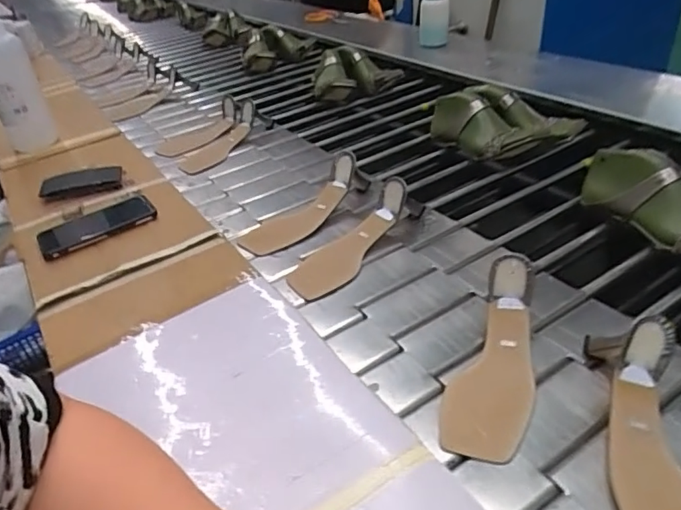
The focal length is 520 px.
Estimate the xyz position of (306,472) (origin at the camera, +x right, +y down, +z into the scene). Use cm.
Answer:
(-2.8, 17.4, 43.0)

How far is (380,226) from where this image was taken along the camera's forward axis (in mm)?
747

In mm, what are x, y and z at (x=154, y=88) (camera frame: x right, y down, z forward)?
(-504, -453, 1342)

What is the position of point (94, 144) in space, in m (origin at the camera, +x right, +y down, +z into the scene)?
(-0.496, -0.223, 0.996)

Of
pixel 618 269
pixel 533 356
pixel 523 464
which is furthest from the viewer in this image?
pixel 618 269

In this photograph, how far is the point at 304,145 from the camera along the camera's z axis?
3.375 feet

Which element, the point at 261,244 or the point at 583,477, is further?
the point at 261,244

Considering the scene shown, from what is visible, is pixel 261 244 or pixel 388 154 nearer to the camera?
pixel 261 244

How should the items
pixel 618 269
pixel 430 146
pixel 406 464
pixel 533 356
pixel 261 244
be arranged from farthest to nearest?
1. pixel 430 146
2. pixel 261 244
3. pixel 618 269
4. pixel 533 356
5. pixel 406 464

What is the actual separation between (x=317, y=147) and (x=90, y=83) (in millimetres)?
939

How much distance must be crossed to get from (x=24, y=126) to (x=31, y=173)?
16.6 cm

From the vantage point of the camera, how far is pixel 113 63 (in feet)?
5.47

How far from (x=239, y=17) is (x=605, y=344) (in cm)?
165.9

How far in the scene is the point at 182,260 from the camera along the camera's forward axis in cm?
65.6

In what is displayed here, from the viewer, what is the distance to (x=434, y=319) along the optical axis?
0.62 meters

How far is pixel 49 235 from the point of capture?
73.3cm

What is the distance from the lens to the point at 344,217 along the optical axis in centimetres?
82.1

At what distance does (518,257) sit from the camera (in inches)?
22.83

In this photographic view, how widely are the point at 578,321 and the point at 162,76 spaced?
4.137ft

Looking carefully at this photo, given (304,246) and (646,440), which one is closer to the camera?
(646,440)

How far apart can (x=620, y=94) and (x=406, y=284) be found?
77.3cm

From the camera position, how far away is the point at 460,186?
35.22 inches

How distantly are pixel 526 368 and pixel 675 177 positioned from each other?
1.156ft
